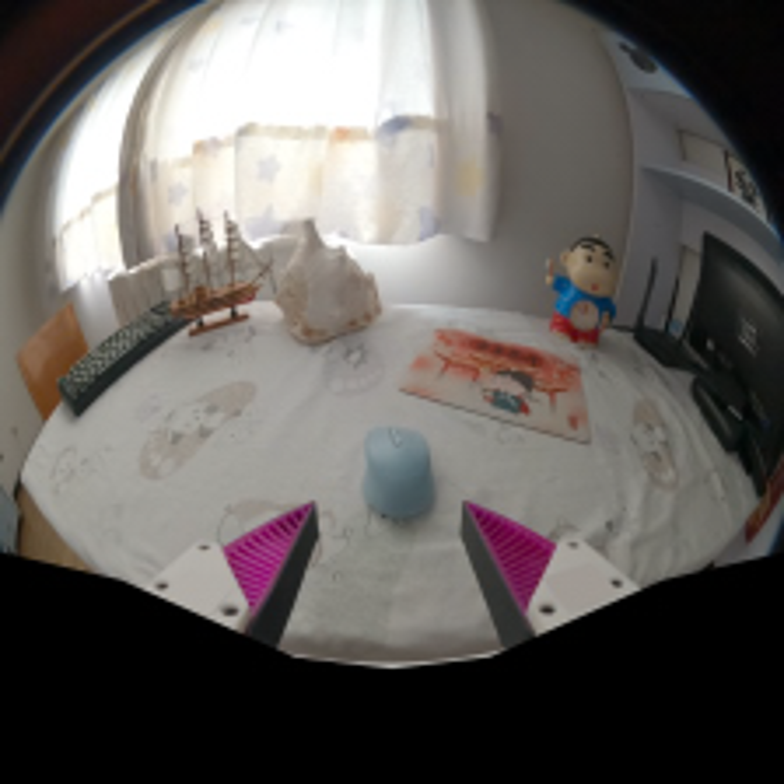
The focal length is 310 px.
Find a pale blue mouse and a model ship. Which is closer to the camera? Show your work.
Pale blue mouse: at (397, 470), depth ≈ 24.6 cm
Model ship: at (218, 267), depth ≈ 46.1 cm
Comparison: 24.6 < 46.1
Closer to the camera: pale blue mouse
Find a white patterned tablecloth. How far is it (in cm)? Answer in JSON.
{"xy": [211, 439], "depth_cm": 30.3}
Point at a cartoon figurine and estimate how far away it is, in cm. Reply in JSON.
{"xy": [589, 292], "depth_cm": 45.5}
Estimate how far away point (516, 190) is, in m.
0.619
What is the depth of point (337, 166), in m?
0.550
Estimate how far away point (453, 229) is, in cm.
69.5
